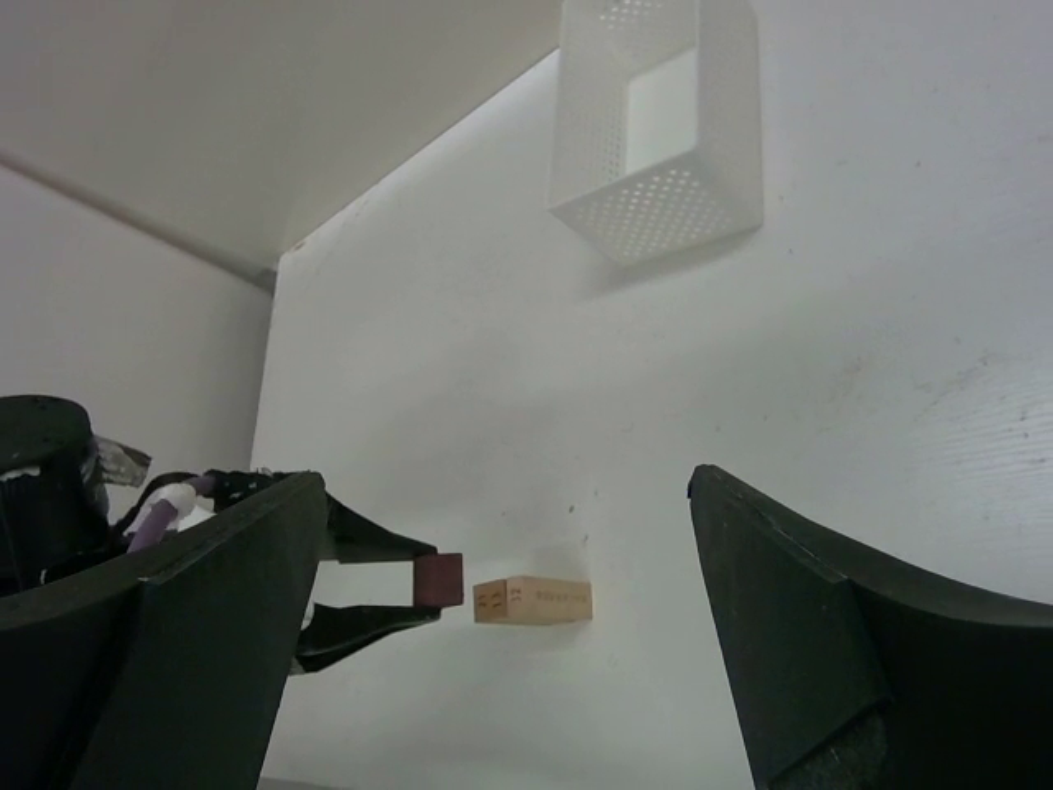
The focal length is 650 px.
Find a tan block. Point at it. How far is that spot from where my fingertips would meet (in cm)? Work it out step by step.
Where the fingertips would meet: at (506, 484), depth ~ 14.9 cm
Tan block: at (520, 599), depth ~ 40.7 cm
Forward = object depth - fingertip depth = 40.7 - 14.9 = 25.8 cm
Right of the fingertips ~ 0.0 cm
Down from the fingertips ~ 10.6 cm
Straight-line distance = sqrt(forward**2 + right**2 + down**2) = sqrt(25.8**2 + 0.0**2 + 10.6**2) = 27.9 cm
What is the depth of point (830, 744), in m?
0.081
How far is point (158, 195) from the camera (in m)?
0.857
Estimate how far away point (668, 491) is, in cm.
44.5
